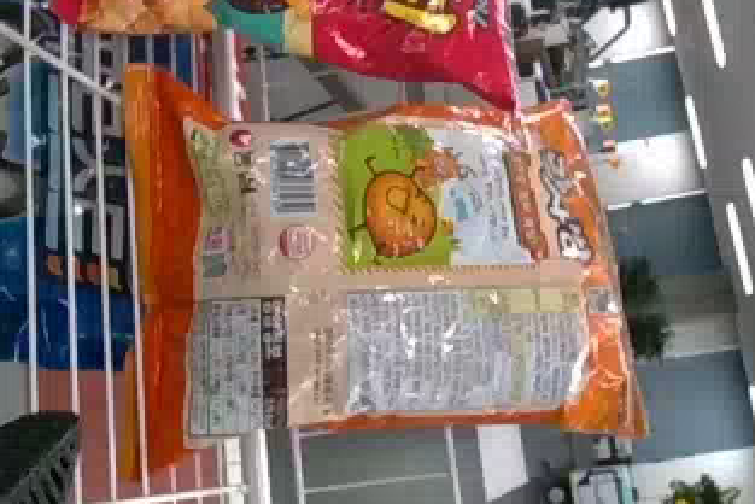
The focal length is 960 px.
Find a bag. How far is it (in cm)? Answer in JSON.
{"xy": [399, 268], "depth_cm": 39.8}
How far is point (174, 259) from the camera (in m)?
0.389
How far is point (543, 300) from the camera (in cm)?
42.8
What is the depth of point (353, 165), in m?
0.404
